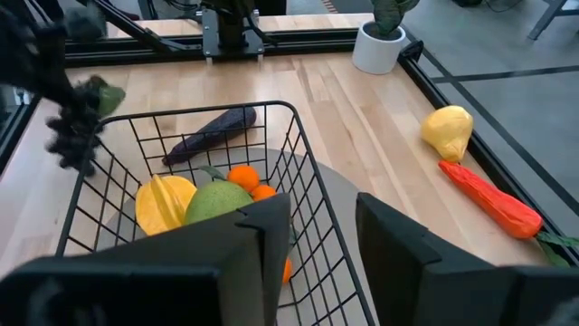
Q1. Which way should the gripper move sideways to back away from the long red-orange carrot, right or left, from the camera's view?
A1. left

Q2. For 'the gripper does not have the long red-orange carrot on its ___ side' to be accurate in the camera view, which word goes in the blank, right or left?
A2. left

Q3. Answer false or true: in the wrist camera view, the gripper is to the right of the yellow mango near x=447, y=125.
A3. false

Q4. If you read the image row by row starting at the bottom edge, which of the long red-orange carrot or the yellow mango comes up first?
A4. the long red-orange carrot

Q5. If the yellow mango were moved to the opposite side of the gripper, would it then be to the right of the gripper from the camera's view?
A5. no

